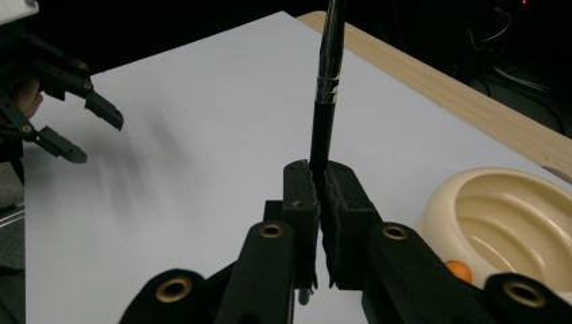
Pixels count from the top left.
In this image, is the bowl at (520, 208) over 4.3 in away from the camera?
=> yes
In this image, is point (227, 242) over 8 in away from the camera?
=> yes
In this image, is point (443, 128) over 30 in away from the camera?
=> no
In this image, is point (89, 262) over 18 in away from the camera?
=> no
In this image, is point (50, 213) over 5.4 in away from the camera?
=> yes
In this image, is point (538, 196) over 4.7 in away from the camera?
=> yes
